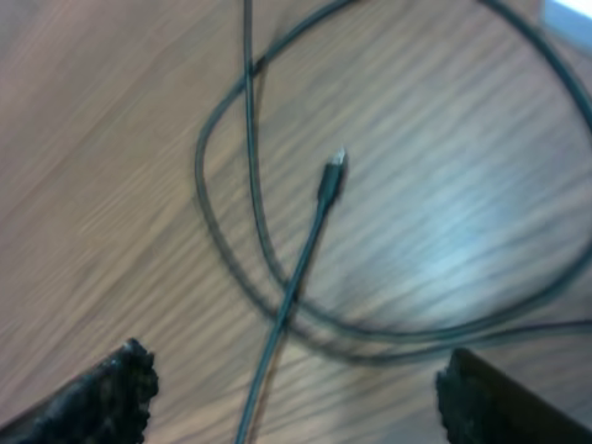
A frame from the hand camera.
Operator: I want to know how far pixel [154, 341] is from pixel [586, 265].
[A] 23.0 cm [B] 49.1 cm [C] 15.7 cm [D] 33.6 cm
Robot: [A] 23.0 cm
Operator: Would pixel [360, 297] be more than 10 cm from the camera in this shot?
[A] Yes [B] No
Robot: [A] Yes
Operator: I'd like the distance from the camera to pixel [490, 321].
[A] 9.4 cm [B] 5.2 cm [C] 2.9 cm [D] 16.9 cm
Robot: [D] 16.9 cm
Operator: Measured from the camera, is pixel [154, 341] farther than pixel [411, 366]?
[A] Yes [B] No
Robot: [A] Yes
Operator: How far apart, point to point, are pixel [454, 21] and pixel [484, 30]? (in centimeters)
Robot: 1.6 cm
